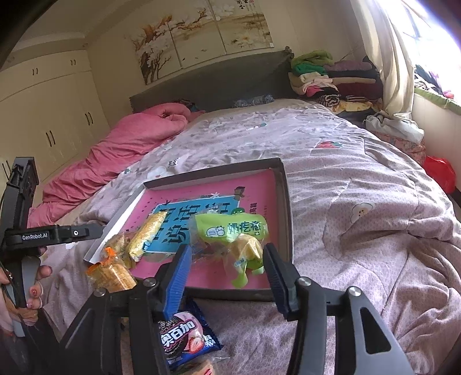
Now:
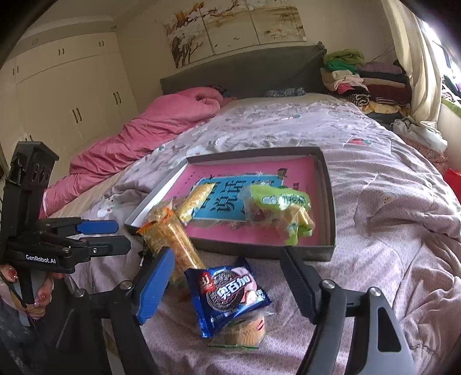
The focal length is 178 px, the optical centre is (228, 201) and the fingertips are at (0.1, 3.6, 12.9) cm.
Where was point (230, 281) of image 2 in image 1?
[172, 327]
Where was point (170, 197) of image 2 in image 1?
[125, 229]
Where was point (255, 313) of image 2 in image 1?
[204, 359]
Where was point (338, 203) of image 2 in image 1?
[302, 223]
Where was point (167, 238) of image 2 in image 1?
[110, 280]
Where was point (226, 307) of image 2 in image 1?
[169, 355]
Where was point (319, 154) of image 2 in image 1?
[280, 166]
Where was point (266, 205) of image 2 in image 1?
[212, 238]
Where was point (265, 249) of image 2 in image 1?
[212, 290]
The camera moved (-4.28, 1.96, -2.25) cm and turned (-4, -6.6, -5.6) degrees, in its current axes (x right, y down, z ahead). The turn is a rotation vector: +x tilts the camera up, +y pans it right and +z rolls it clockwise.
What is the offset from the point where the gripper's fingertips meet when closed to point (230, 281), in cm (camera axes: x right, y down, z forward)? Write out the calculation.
Match in image 1: (172, 327)
Lens distortion: too large to triangulate
Estimated depth ~ 14.8 cm
Right of the camera ~ 0.2 cm
Down from the camera ~ 7.1 cm
Offset = (right, down, depth) - fingertips = (0.2, 7.1, 14.8) - (0.1, 3.6, 12.9) = (0.1, 3.5, 1.9) cm
Would the fingertips close on that exact spot? no
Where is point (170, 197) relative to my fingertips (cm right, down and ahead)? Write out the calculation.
Match in image 1: (125, 229)
Lens distortion: too large to triangulate
Estimated depth ~ 34.0 cm
Right of the camera ~ -11.6 cm
Down from the camera ~ -0.9 cm
Offset = (right, down, depth) - fingertips = (-11.6, -0.9, 34.0) - (0.1, 3.6, 12.9) = (-11.7, -4.5, 21.1) cm
Would the fingertips close on that exact spot? no
